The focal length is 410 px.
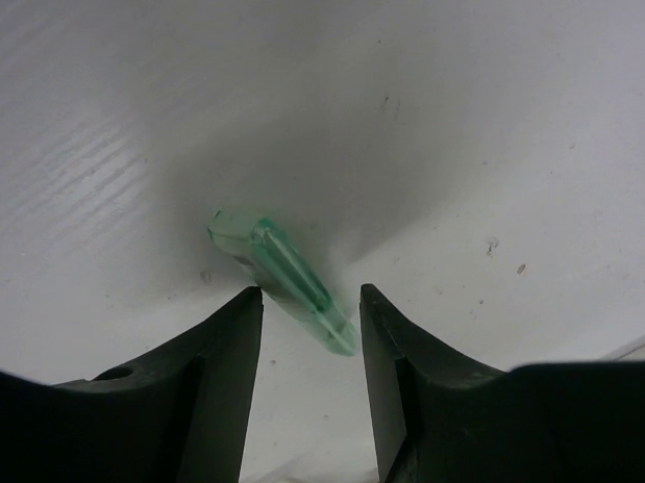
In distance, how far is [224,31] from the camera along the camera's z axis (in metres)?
0.104

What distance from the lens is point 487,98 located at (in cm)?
13.5

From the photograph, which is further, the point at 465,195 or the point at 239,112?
the point at 465,195

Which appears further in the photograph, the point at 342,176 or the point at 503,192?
the point at 503,192

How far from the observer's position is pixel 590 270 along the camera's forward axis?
210 mm

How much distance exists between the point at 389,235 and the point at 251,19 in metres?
0.089

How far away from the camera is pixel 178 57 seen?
105mm

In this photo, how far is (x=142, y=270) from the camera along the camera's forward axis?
0.457ft

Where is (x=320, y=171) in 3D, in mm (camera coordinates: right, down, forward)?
(-1, -23, 135)

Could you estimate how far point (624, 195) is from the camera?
18.2 centimetres

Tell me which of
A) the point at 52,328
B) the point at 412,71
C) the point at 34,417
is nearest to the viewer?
the point at 34,417

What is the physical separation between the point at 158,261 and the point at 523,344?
0.672 ft

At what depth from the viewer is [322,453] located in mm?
251

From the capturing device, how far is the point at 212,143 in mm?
120

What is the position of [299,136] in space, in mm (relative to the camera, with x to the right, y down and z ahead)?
(-7, -32, 126)

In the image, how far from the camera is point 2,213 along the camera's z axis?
0.116 metres

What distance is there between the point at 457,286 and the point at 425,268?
2.5 cm

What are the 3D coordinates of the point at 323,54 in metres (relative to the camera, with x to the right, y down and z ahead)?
(0.000, -0.052, 0.114)

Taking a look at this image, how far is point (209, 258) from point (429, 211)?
0.083 metres

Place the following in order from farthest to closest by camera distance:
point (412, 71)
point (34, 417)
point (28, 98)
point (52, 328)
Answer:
1. point (52, 328)
2. point (412, 71)
3. point (28, 98)
4. point (34, 417)

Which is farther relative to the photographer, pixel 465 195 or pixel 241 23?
pixel 465 195

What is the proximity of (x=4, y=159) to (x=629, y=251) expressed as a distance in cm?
26.5

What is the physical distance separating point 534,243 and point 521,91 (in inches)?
3.01
